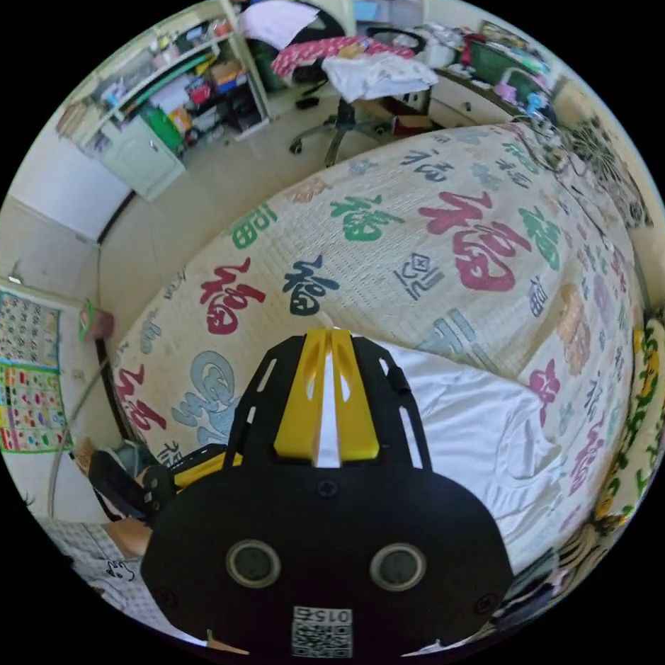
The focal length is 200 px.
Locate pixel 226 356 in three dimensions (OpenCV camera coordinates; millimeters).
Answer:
(-153, 34, 260)

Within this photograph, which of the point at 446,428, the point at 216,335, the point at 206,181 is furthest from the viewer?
the point at 206,181

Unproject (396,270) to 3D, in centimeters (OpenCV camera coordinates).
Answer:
(8.4, -8.3, 24.8)

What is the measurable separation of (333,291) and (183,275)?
0.27 m

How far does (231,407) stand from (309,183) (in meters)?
0.39

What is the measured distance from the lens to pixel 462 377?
210 millimetres

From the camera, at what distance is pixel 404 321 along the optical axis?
0.24m

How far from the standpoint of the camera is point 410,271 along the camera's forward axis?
0.25m

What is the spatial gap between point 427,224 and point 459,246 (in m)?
0.06

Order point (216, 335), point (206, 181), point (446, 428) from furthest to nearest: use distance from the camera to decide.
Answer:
point (206, 181) → point (216, 335) → point (446, 428)

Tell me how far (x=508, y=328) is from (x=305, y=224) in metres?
0.34

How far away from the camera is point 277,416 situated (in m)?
0.07

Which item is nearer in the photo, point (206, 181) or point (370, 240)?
point (370, 240)

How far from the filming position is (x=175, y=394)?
0.877 ft

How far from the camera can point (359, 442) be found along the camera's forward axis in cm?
6.0

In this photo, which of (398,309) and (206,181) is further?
(206,181)

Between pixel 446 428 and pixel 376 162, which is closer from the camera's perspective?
pixel 446 428

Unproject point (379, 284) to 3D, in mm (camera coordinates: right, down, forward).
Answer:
(60, -63, 248)

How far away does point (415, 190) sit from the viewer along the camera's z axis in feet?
0.88

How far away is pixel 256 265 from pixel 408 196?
0.27 m

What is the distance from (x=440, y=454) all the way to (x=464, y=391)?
0.09 meters

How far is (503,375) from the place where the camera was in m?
0.21

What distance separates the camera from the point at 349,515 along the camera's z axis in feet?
0.12
